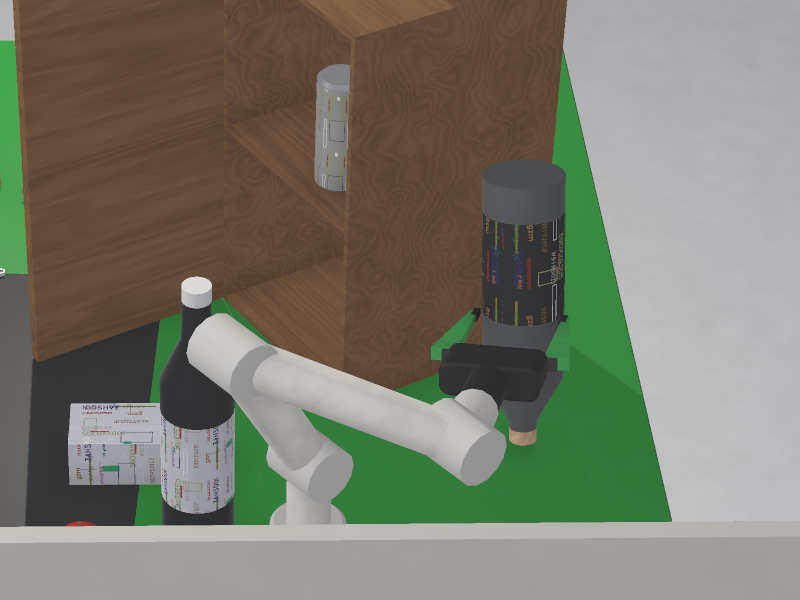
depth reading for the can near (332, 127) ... 8.6 feet.
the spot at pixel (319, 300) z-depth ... 9.5 feet.
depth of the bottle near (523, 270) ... 8.4 feet.
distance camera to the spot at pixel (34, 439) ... 8.8 feet.
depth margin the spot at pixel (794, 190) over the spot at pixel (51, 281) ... 6.4 feet.
